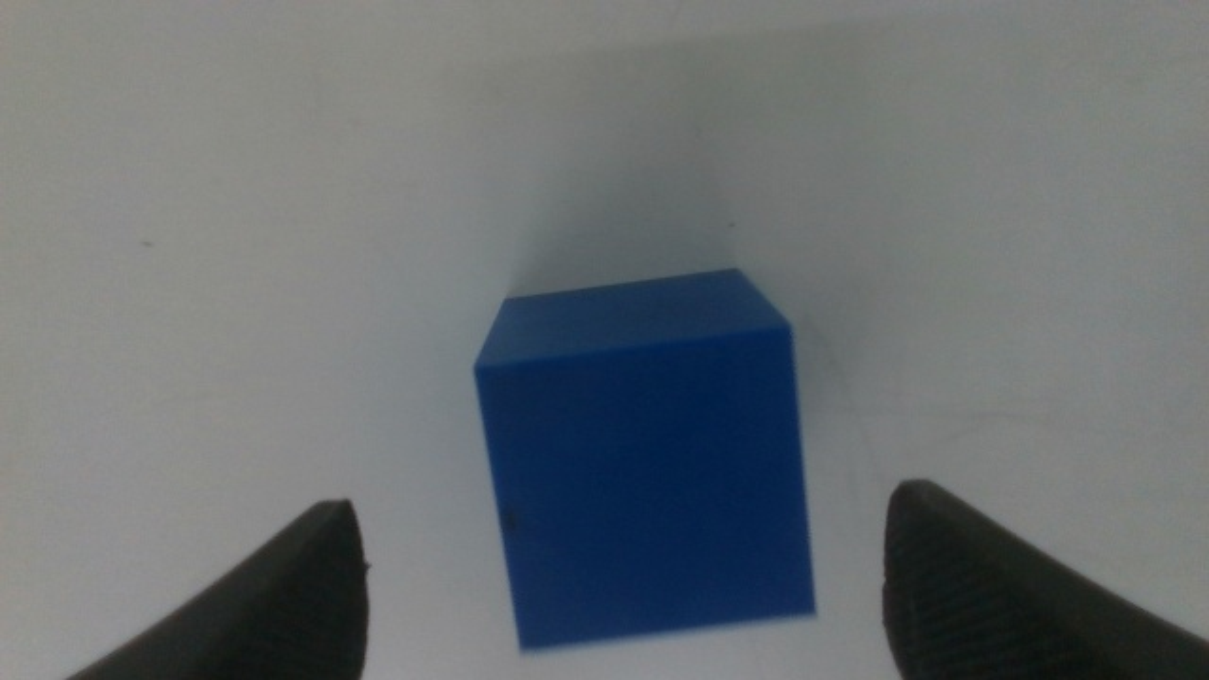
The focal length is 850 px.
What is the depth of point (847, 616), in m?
0.20
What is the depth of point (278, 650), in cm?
9.2
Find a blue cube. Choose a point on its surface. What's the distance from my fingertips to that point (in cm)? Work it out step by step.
Where the fingertips would meet: pixel (640, 549), depth: about 11.9 cm
Blue cube: pixel (647, 454), depth: about 13.5 cm
Forward = object depth - fingertip depth = 13.5 - 11.9 = 1.6 cm
Right of the fingertips: about 0.2 cm
Down from the fingertips: about -1.1 cm
Total distance = sqrt(forward^2 + right^2 + down^2) = sqrt(1.6^2 + 0.2^2 + (-1.1)^2) = 2.0 cm
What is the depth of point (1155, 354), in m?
0.18
